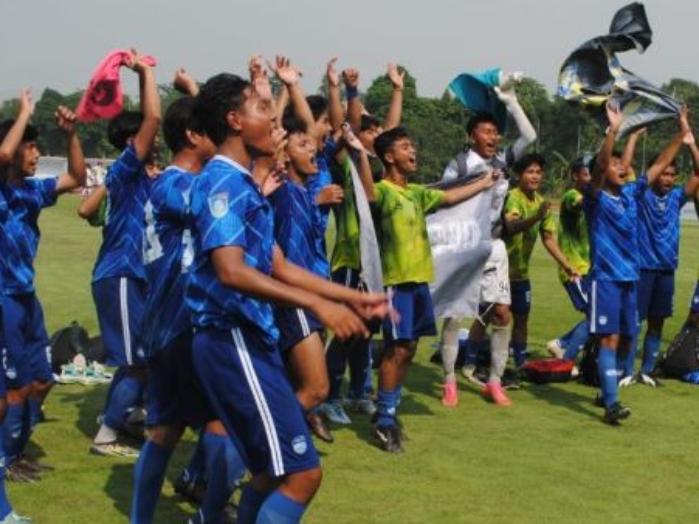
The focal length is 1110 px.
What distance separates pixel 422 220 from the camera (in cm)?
861

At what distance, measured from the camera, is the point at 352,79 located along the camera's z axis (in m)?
8.08

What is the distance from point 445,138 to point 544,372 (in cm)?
5581

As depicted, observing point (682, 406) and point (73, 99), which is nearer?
point (682, 406)

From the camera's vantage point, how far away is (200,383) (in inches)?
191

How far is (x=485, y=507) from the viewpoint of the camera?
6.58 metres

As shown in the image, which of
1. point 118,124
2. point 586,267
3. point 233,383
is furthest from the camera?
point 586,267

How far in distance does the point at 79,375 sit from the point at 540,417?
406 centimetres

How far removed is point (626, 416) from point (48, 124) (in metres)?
75.6

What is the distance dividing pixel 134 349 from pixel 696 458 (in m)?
4.06

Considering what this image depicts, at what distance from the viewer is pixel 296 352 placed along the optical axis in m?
6.36

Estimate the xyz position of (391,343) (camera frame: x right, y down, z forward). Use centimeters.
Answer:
(31, 61, 835)

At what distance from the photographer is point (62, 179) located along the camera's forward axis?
7481mm

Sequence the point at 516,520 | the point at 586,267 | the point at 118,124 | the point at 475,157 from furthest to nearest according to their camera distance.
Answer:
the point at 586,267 → the point at 475,157 → the point at 118,124 → the point at 516,520

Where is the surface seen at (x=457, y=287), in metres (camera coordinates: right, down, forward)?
(0.95, 0.22, 9.75)

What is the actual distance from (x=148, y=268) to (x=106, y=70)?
64.1 inches

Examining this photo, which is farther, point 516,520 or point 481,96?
point 481,96

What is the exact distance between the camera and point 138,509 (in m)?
5.70

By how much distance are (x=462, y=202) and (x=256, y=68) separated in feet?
11.8

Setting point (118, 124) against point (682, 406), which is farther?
point (682, 406)

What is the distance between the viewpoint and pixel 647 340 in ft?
36.7

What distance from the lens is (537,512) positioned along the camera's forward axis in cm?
649

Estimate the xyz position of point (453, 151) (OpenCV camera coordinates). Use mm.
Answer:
(6130, -6536, 65620)
